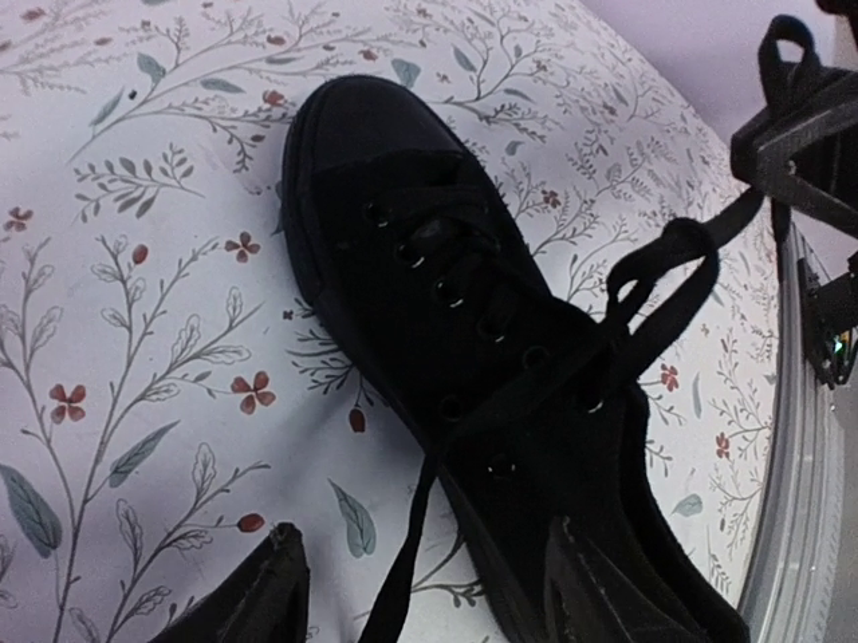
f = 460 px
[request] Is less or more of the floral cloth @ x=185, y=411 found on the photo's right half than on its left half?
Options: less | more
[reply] less
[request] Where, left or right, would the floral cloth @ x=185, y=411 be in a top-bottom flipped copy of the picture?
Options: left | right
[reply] left
